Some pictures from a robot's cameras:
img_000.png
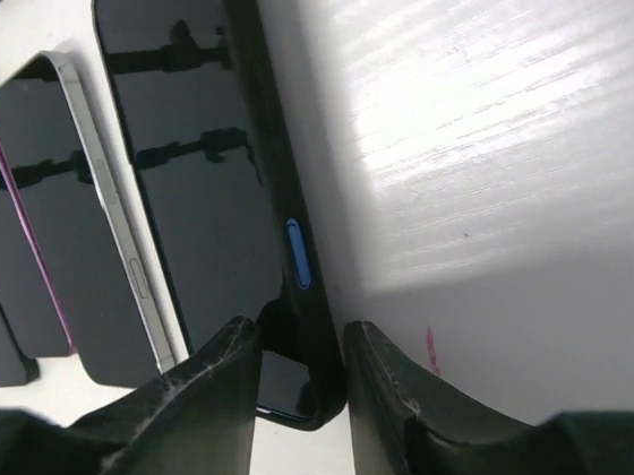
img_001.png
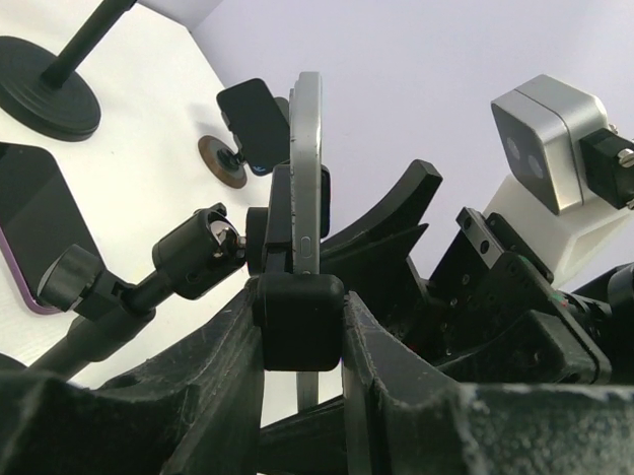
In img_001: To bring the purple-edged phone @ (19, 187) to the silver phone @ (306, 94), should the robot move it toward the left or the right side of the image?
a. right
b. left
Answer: a
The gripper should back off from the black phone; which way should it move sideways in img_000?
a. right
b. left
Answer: a
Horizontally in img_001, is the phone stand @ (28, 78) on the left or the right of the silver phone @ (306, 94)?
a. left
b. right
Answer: a
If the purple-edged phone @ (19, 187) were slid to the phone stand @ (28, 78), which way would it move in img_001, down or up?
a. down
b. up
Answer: b
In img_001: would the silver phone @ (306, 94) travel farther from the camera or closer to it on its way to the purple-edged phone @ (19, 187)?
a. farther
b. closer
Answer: a
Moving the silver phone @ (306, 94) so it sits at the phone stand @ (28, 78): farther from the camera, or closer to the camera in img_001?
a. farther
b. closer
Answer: a
